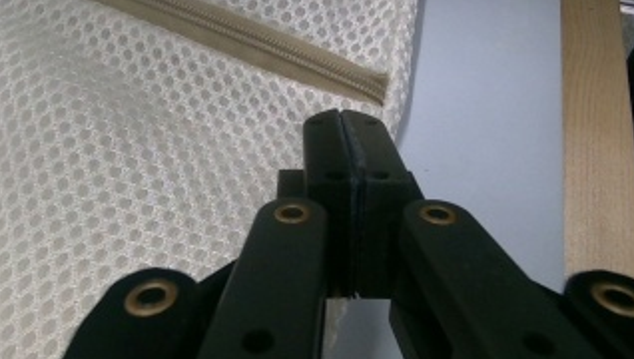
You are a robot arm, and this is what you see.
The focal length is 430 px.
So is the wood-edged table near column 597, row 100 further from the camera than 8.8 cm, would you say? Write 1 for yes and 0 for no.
1

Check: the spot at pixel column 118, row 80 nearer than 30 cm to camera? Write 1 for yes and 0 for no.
1

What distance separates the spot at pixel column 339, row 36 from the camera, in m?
The spot at pixel column 339, row 36 sits about 0.139 m away.

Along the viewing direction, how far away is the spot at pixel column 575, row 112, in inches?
The camera is 5.6 in from the spot at pixel column 575, row 112.

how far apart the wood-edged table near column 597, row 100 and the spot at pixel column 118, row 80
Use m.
About 0.156 m.

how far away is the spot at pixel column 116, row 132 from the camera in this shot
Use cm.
Looks like 12.6 cm.

